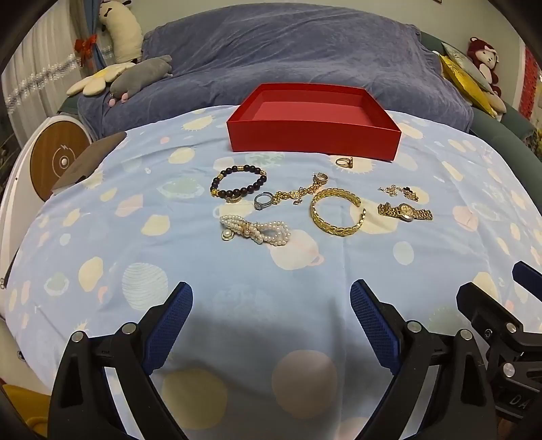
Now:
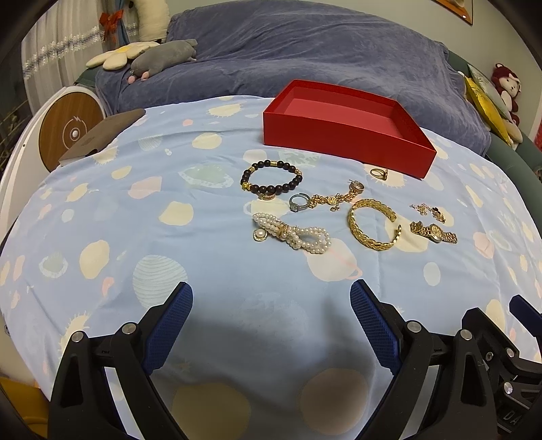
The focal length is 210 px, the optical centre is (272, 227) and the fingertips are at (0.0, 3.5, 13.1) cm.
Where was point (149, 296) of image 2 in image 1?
[137, 298]
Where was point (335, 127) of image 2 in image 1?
[300, 125]
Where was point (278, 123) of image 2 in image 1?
[243, 130]
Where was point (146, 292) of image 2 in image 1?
[134, 295]
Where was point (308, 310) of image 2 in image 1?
[274, 297]
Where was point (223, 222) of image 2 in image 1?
[195, 227]
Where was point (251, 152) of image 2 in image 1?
[220, 161]
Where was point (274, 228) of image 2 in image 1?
[238, 227]
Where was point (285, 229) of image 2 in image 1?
[247, 226]
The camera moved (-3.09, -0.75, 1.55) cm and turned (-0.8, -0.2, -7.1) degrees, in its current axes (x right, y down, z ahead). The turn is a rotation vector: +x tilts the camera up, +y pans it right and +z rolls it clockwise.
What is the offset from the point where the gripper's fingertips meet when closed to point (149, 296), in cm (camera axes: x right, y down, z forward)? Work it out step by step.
Match in image 1: (137, 298)
Lens distortion: too large to triangulate
Depth by eye ≈ 13.6 cm
Right of the camera ≈ -9.4 cm
Down from the camera ≈ 5.3 cm
From the fingertips = (right, down, depth) − fingertips = (-9.4, 5.3, 13.6) − (0.0, 3.5, 13.1) = (-9.4, 1.8, 0.5) cm
Between the fingers? no
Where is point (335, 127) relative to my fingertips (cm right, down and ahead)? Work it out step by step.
Match in image 1: (300, 125)
Lens distortion: too large to triangulate
Depth by eye ≈ 22.9 cm
Right of the camera ≈ 7.7 cm
Down from the camera ≈ -12.3 cm
From the fingertips = (right, down, depth) − fingertips = (7.7, -12.3, 22.9) − (0.0, 3.5, 13.1) = (7.7, -15.8, 9.8) cm
Between the fingers? no
